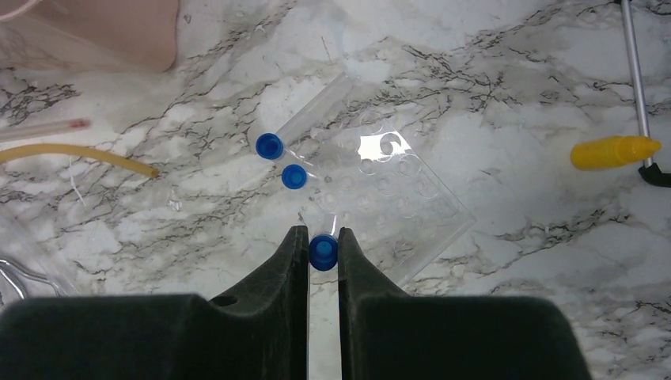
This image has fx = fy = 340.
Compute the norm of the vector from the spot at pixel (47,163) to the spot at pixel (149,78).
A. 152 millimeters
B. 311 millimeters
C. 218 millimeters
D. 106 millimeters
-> D
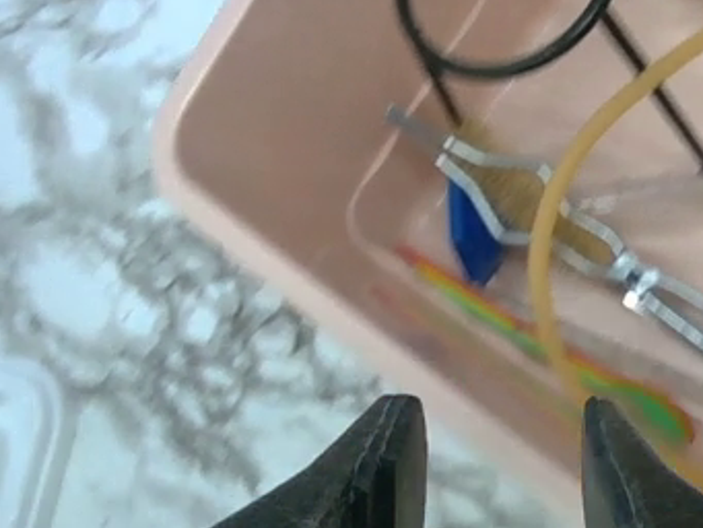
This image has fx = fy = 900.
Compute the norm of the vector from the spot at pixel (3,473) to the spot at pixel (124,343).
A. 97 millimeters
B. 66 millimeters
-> A
